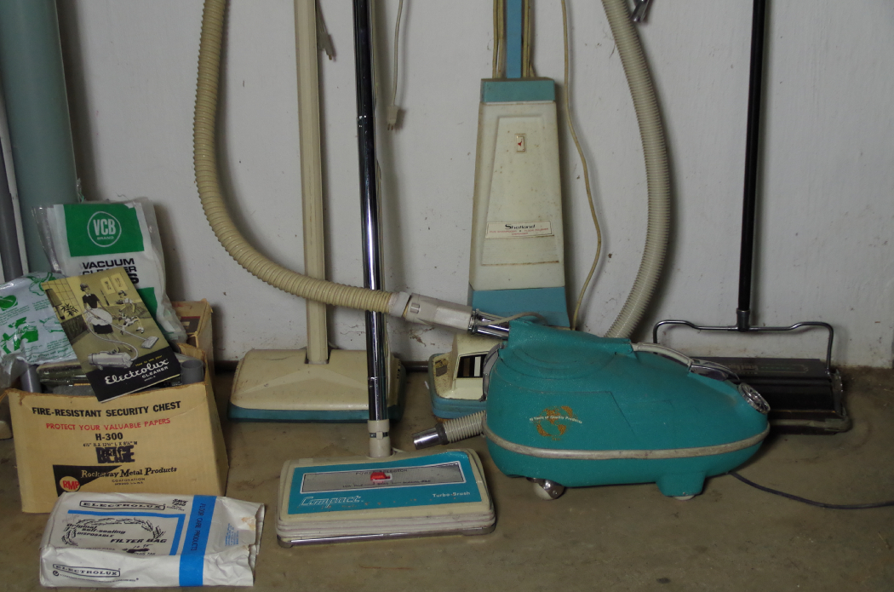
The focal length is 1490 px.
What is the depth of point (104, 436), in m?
2.44
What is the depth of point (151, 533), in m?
2.34
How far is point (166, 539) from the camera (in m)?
2.34
